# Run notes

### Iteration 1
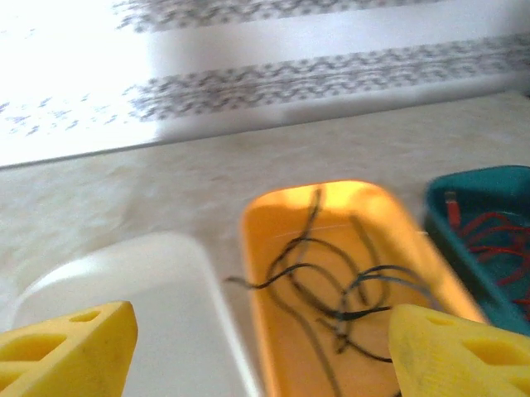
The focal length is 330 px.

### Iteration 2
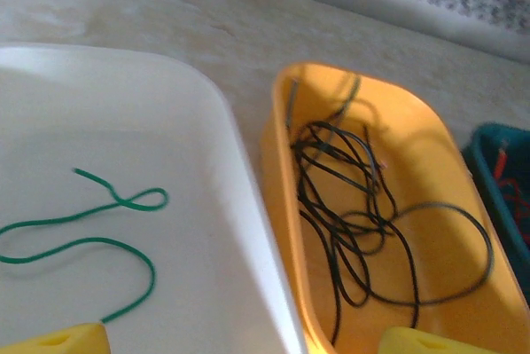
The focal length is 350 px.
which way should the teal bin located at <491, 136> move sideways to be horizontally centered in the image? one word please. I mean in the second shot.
left
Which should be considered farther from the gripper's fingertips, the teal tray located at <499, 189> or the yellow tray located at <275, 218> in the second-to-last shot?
the teal tray
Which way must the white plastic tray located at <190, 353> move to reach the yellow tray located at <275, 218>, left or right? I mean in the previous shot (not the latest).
right
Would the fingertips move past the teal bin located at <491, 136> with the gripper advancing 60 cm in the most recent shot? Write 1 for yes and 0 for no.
1
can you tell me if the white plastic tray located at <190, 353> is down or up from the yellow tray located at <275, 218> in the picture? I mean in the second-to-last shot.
down
